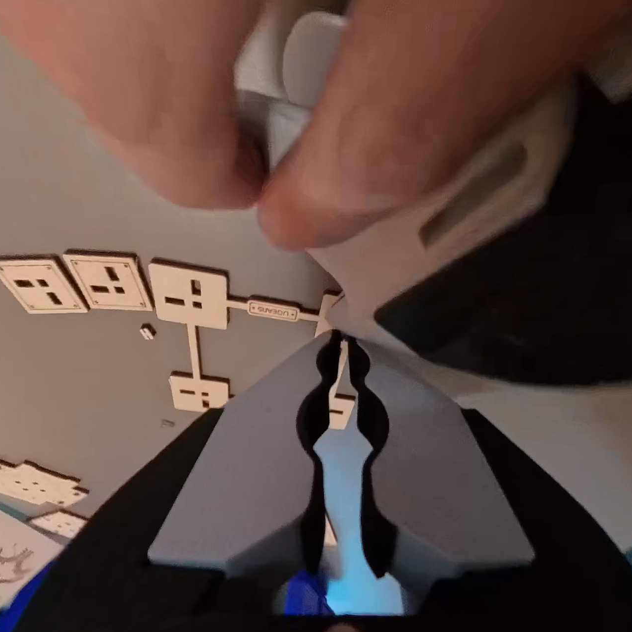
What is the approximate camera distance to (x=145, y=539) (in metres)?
0.064

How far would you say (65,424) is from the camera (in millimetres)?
215

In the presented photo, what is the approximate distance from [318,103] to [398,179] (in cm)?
1.3

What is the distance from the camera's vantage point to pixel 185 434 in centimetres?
8.8

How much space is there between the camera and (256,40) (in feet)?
0.301

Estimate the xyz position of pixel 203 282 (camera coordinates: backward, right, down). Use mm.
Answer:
(-145, -38, -10)

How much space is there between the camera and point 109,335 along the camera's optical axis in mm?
168

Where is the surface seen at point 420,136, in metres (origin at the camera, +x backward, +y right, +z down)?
(-0.042, 0.011, -0.017)

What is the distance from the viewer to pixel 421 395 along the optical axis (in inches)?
3.84

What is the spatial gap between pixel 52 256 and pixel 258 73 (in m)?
0.096

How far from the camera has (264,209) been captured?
0.078 meters

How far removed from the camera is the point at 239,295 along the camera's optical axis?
5.94 inches

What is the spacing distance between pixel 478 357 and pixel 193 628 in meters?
0.051

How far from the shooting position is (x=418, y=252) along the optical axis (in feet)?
0.225

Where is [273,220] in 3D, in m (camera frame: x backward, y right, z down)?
(-0.076, -0.007, -0.016)

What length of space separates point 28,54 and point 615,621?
9.0 centimetres

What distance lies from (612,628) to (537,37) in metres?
0.070

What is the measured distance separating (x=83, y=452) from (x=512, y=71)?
10.67 inches
